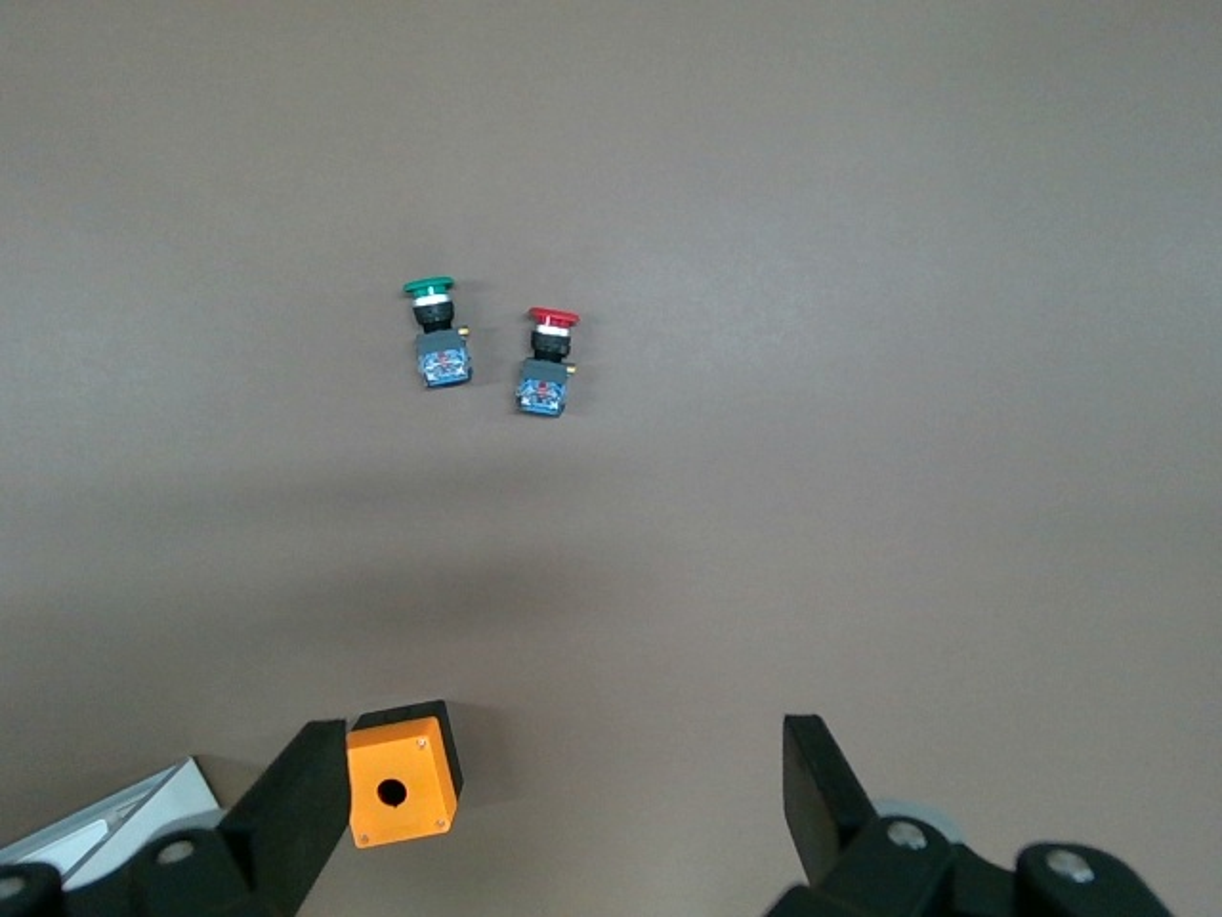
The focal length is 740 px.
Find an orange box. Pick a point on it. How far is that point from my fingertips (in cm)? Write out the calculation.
Where the fingertips would meet: pixel (566, 730), depth ≈ 16.4 cm
Orange box: pixel (405, 774), depth ≈ 54.3 cm
Ahead = object depth - fingertip depth = 54.3 - 16.4 = 37.9 cm
Right of the fingertips ≈ -14.4 cm
Down from the fingertips ≈ 17.2 cm
Straight-line distance = sqrt(ahead^2 + right^2 + down^2) = sqrt(37.9^2 + (-14.4)^2 + 17.2^2) = 44.0 cm
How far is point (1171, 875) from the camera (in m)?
0.638
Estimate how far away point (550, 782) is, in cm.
61.6
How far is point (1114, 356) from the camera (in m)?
0.581
